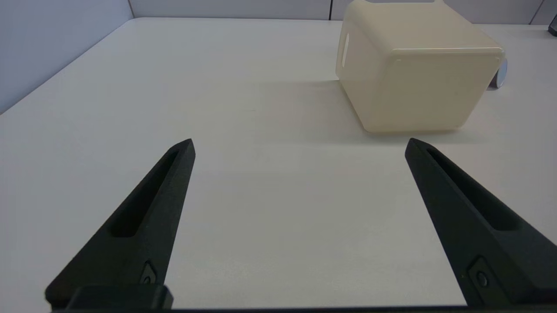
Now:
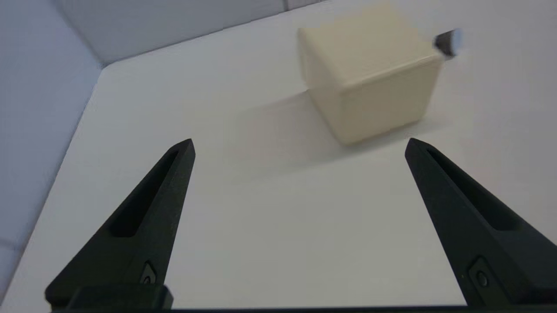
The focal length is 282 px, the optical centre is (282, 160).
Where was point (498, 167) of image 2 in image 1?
[543, 192]
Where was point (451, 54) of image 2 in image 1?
[496, 87]
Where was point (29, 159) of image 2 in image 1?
[17, 58]
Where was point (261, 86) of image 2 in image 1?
[289, 67]
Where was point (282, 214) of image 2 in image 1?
[281, 179]
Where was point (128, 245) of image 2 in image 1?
on the gripper
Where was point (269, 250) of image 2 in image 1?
[254, 211]
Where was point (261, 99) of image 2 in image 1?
[285, 77]
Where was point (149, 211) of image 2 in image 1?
on the gripper
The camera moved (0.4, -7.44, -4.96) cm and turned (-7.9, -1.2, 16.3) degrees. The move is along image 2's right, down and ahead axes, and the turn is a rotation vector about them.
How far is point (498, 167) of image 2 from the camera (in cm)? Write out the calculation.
Same point in image 1: (543, 192)
Lens distortion: small
Corrected for the turn = (543, 192) rotated by (7.9, 1.2, -16.3) degrees = (550, 76)
Disparity in y = 76 - 167 = -91 px
Pixels from centre = 76 - 160 = -84 px
Depth = (focal length * move down - pixels from centre * move ahead) / disparity = (282 * (-7.44) - (-84) * (-4.96)) / (-91) = (-2098.08 - 416.64) / (-91) = -2514.72 / (-91) = 27.6 cm
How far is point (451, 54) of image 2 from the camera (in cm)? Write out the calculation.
Same point in image 1: (496, 87)
Lens distortion: small
Corrected for the turn = (496, 87) rotated by (7.9, 1.2, -16.3) degrees = (482, -22)
Disparity in y = -22 - 54 = -76 px
Pixels from centre = -22 - 160 = -182 px
Depth = (focal length * move down - pixels from centre * move ahead) / disparity = (282 * (-7.44) - (-182) * (-4.96)) / (-76) = (-2098.08 - 902.72) / (-76) = -3000.8 / (-76) = 39.5 cm
